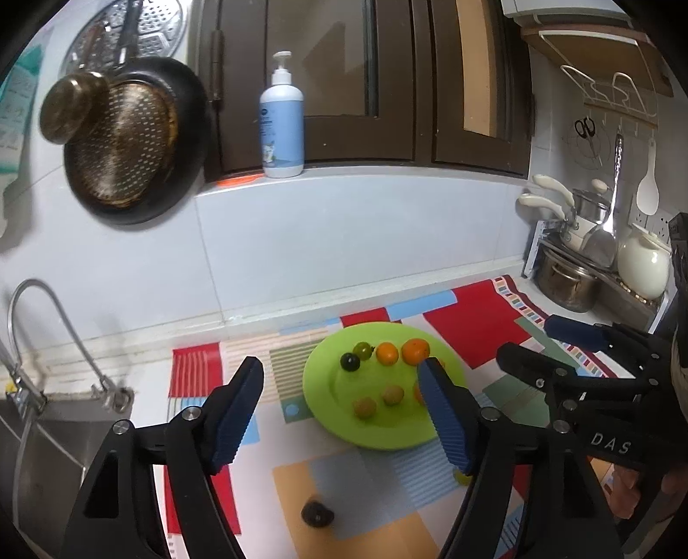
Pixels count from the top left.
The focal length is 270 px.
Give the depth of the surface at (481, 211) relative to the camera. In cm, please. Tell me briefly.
Roughly 47.3 cm.

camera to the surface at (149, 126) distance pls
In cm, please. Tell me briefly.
19.6 cm, roughly.

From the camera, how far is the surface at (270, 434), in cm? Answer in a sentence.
The camera is 26.8 cm from the surface at (270, 434).

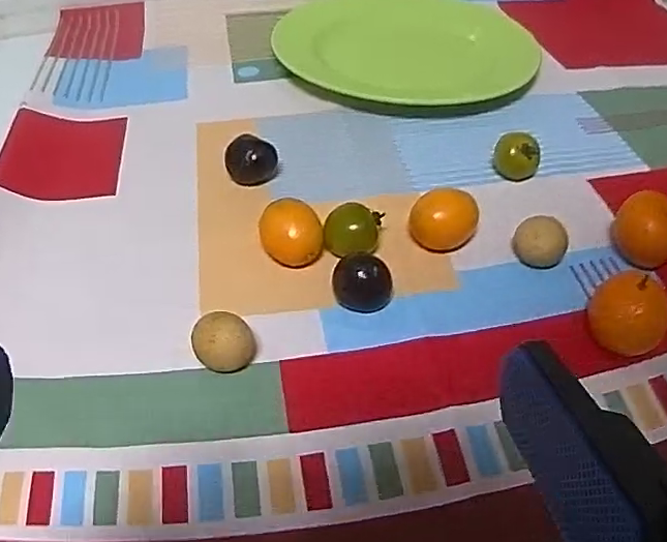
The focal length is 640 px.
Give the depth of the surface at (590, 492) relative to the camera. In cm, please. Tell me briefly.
Roughly 8.2 cm.

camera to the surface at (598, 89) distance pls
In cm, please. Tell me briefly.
46.5 cm, roughly.

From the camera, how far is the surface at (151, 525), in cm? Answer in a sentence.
The camera is 21.6 cm from the surface at (151, 525).

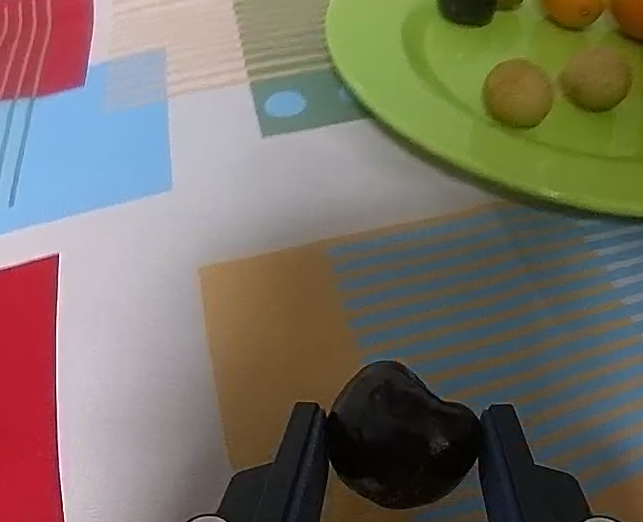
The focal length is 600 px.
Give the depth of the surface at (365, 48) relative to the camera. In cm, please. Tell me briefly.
Roughly 22.9 cm.

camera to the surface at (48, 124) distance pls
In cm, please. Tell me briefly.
23.9 cm, roughly.

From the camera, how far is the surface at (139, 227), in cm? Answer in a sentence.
The camera is 20.0 cm from the surface at (139, 227).

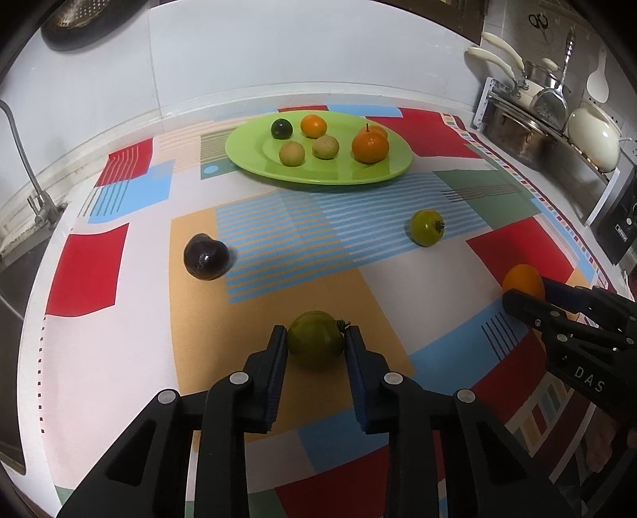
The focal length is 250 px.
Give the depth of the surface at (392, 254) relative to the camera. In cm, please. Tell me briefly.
Roughly 17.3 cm.

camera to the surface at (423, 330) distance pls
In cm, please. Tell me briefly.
13.7 cm, roughly.

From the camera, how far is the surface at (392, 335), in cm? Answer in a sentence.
The camera is 13.4 cm from the surface at (392, 335).

